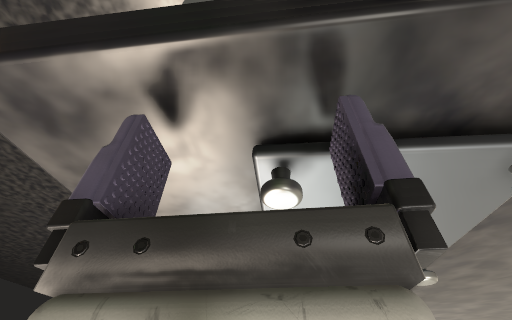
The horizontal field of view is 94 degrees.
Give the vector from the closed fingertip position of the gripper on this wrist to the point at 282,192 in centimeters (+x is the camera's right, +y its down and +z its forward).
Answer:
(2.2, 3.3, 0.8)

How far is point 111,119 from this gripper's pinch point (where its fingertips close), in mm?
81

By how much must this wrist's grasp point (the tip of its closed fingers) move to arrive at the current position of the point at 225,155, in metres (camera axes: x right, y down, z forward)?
(-0.015, 0.011, 0.036)

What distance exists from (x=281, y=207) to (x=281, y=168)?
0.025 metres

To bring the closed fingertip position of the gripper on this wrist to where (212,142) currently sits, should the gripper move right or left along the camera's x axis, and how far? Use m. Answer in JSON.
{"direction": "left", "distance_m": 0.022}

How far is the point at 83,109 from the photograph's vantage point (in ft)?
0.451

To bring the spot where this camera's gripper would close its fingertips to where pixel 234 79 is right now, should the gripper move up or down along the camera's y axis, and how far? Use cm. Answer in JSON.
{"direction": "up", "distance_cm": 2.7}

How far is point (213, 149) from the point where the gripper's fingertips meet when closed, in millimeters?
39

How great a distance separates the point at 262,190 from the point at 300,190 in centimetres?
2.3

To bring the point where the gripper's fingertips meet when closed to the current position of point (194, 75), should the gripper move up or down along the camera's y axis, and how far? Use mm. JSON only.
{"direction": "up", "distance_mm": 29}

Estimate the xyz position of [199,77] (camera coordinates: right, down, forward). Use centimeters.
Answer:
(-2.9, -4.2, 12.3)

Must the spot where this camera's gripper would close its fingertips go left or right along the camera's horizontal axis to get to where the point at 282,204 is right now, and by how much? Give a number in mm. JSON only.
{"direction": "right", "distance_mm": 23}

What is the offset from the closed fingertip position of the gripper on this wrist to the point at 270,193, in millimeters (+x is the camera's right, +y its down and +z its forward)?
(15, 34, 10)

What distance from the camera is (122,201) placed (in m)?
0.097

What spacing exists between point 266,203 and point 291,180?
0.022 meters

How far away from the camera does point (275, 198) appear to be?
144 millimetres

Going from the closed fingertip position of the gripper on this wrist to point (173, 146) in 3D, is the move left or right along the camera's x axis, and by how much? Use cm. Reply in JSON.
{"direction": "left", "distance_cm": 4.8}

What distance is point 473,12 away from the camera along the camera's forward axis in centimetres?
10.1

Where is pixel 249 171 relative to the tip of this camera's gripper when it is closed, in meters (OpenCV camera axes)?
(0.002, 0.023, 0.049)

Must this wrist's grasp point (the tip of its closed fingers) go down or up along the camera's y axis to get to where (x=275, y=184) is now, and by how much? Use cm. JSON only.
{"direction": "down", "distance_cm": 2.8}
